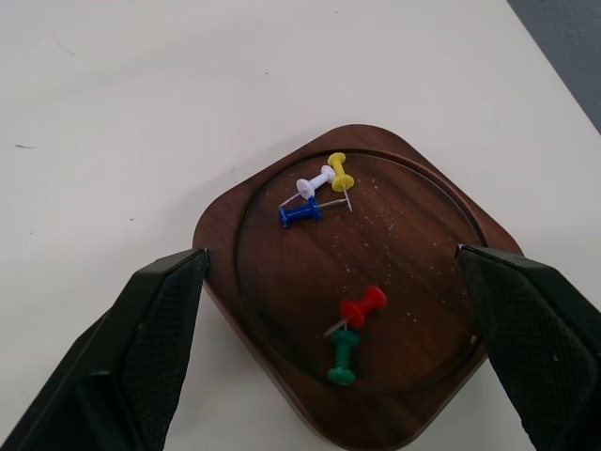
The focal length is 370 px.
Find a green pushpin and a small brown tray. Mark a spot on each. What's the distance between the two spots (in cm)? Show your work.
Green pushpin: pixel (345, 340), depth ≈ 10.4 cm
Small brown tray: pixel (278, 281), depth ≈ 11.7 cm
Gap in the image plane ≈ 2.4 cm
Depth gap = 11.7 - 10.4 = 1.3 cm
Total distance = sqrt(gap in the image plane^2 + depth gap^2) = sqrt(2.4^2 + 1.3^2) = 2.7 cm
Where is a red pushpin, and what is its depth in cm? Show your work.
Position in the image: (353, 310)
Edges: (330, 327), (385, 295)
Size in the image = sqrt((385 - 330)^2 + (327 - 295)^2) = 64 px
Actual size ≈ 1.9 cm
Distance from the camera = focal length * actual size / size in the image = 370 * 1.9 / 64 = 11.0 cm
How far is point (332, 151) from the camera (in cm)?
14.1
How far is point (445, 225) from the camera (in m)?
0.12
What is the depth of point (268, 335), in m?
0.11
